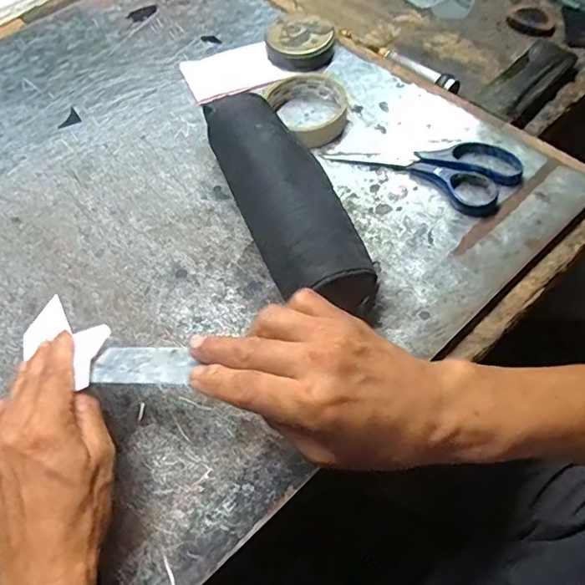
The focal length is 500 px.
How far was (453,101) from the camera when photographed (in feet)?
1.688

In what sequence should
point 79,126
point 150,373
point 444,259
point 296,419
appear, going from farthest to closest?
point 79,126 → point 444,259 → point 150,373 → point 296,419

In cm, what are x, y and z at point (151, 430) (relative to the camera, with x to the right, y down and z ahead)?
(-10.3, 10.1, 36.6)

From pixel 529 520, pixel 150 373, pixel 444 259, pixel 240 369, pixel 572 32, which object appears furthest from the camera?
pixel 572 32

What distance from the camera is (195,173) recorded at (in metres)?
0.489

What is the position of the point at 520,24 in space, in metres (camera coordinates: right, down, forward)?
(0.279, -0.328, 0.615)

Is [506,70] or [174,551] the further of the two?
[506,70]

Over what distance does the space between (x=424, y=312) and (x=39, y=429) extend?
0.279m

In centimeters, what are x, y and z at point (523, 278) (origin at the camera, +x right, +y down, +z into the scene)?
(18.7, -1.1, 40.7)

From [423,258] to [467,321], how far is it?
0.215 ft

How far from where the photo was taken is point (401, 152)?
18.70 inches

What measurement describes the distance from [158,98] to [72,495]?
1.381ft

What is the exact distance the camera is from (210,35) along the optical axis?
1.976ft

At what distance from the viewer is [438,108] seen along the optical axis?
510 millimetres

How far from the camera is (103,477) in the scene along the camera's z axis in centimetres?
30.3

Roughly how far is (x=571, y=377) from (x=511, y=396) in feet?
0.149

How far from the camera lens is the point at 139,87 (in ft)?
1.836

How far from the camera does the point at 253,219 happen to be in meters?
0.414

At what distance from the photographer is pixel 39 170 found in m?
0.496

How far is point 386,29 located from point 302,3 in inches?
4.93

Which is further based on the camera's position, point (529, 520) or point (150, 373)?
point (529, 520)

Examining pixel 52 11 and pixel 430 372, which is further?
pixel 52 11

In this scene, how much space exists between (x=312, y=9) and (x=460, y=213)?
0.392 meters
